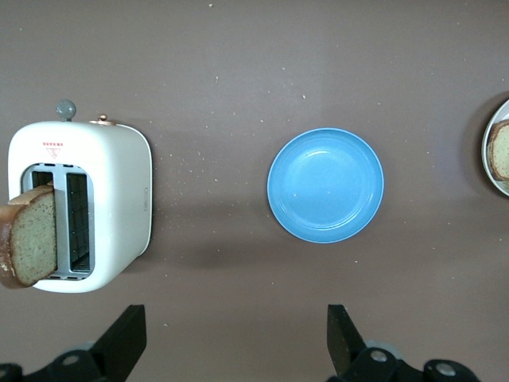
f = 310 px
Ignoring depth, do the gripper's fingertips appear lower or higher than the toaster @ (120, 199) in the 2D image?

Lower.

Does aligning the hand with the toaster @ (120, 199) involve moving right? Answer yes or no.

No.

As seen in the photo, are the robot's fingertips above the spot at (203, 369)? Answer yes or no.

Yes.

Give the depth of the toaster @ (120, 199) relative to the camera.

Approximately 404 mm.

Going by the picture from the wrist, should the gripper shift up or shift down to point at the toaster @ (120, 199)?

Up.

